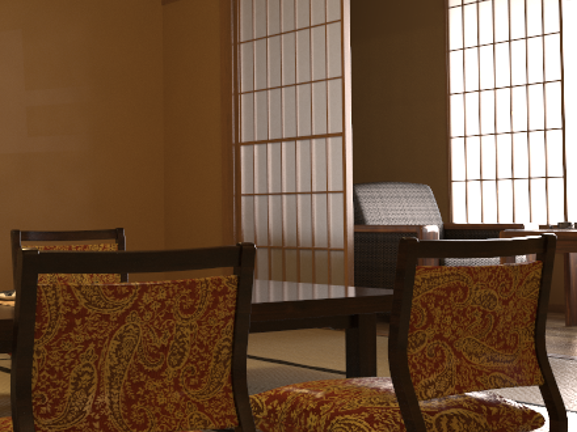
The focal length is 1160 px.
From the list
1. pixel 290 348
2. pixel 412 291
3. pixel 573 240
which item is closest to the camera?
pixel 412 291

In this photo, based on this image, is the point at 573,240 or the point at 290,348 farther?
the point at 573,240

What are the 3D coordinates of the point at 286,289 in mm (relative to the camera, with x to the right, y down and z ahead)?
(-8, 234, 3712)

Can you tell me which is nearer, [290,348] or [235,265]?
[235,265]

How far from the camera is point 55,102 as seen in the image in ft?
22.7

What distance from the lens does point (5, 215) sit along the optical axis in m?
6.73

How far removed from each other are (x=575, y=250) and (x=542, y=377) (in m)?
2.75

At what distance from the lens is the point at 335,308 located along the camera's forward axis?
3360 mm

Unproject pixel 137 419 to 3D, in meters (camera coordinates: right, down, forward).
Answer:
(-0.28, 0.38, 2.17)

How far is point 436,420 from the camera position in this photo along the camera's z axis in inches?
108

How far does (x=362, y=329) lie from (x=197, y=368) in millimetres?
1351

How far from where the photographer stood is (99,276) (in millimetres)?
4704

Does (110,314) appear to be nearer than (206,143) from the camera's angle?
Yes

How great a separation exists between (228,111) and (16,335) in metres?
4.74

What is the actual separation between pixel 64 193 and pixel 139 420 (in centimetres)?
493

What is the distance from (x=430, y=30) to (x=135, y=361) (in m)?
5.97

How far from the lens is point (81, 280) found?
15.3 feet

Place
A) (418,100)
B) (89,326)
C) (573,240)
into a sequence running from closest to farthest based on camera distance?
1. (89,326)
2. (573,240)
3. (418,100)

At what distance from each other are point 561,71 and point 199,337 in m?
5.12

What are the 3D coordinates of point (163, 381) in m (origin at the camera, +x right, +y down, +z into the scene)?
(-0.24, 0.31, 2.22)

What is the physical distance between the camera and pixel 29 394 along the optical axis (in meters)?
2.09

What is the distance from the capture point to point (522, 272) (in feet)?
9.13

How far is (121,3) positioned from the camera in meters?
7.19
